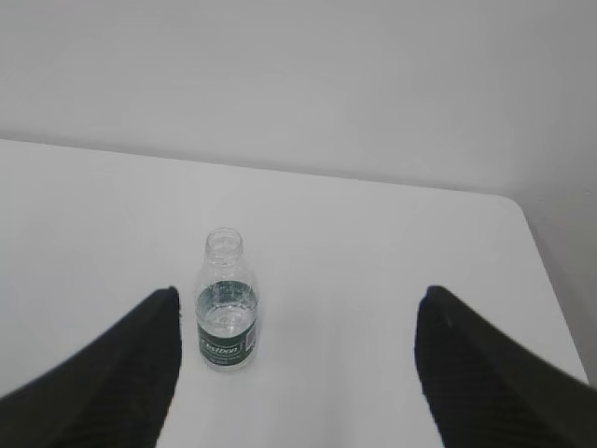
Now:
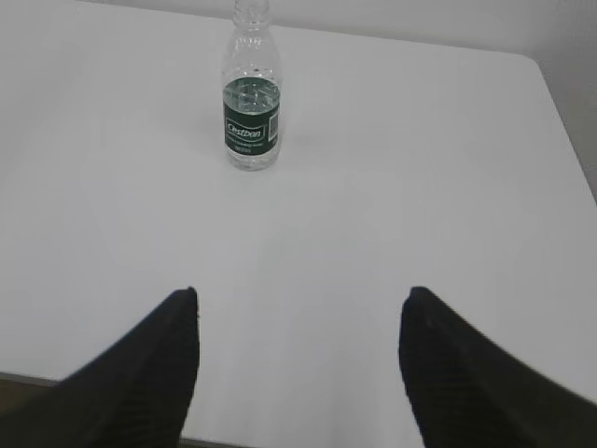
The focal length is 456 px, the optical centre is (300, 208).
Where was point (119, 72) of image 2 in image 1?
[91, 250]
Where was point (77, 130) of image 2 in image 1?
[43, 335]
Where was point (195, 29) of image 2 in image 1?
[172, 186]
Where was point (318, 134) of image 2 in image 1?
[300, 318]
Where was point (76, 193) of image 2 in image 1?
hidden
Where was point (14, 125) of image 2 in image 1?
out of view
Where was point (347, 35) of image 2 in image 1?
[327, 181]
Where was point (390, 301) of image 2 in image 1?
out of view
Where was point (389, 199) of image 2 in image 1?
[377, 406]
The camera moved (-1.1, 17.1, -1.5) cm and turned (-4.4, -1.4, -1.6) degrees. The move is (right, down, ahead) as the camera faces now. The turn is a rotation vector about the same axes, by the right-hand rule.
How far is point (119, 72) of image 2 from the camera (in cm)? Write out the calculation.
In image 1: (91, 250)
Lens distortion: small
Corrected for the turn = (91, 250) rotated by (4.4, 1.4, 1.6) degrees = (104, 209)
Disparity in y = 209 − 72 = 137 px
Pixels from centre = 209 − 208 = 1 px
Depth = (focal length × move down − pixels from centre × move ahead) ÷ disparity = (456 × 17.1 − 1 × (-1.5)) ÷ 137 = (7797.6 − (-1.5)) ÷ 137 = 7799.1 ÷ 137 = 56.9 cm
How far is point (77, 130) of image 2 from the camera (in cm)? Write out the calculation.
In image 1: (43, 335)
Lens distortion: small
Corrected for the turn = (43, 335) rotated by (4.4, 1.4, 1.6) degrees = (59, 290)
Disparity in y = 290 − 130 = 160 px
Pixels from centre = 290 − 208 = 82 px
Depth = (focal length × move down − pixels from centre × move ahead) ÷ disparity = (456 × 17.1 − 82 × (-1.5)) ÷ 160 = (7797.6 − (-123)) ÷ 160 = 7920.6 ÷ 160 = 49.5 cm
